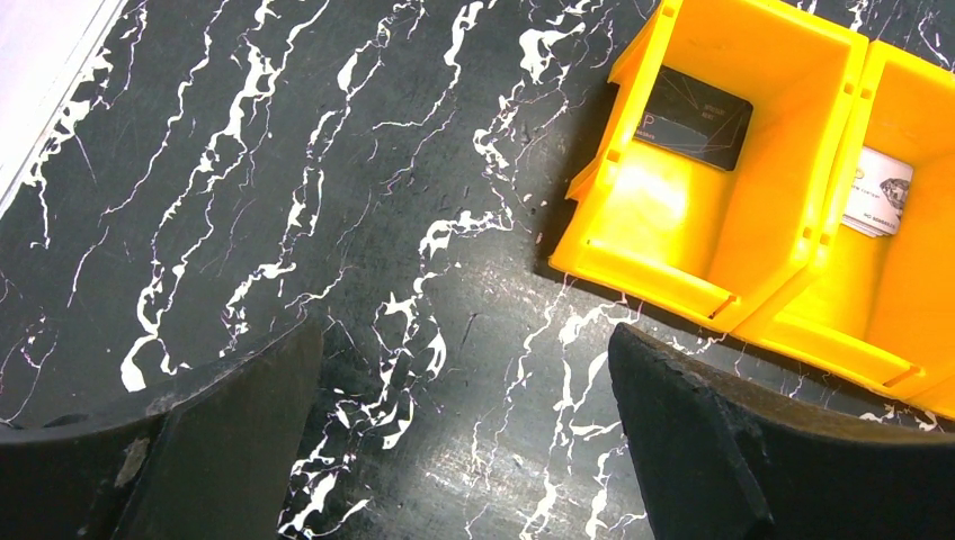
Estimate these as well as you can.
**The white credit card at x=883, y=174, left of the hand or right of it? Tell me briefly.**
With the gripper as reference, the white credit card at x=883, y=174 sits to the right.

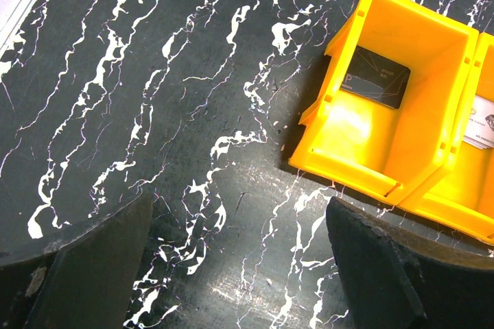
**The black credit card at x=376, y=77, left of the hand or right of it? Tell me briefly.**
With the gripper as reference, the black credit card at x=376, y=77 sits to the right.

